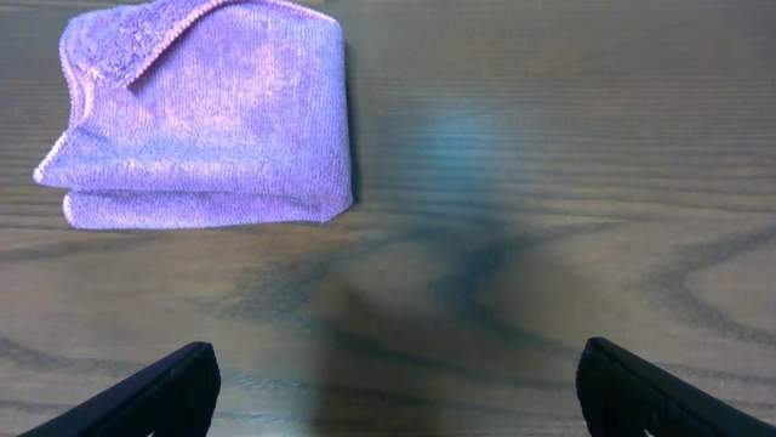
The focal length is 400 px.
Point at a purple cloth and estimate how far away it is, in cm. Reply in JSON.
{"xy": [200, 145], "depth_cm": 19.7}
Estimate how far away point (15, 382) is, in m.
0.183
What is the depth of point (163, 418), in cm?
7.5
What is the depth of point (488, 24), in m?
0.275
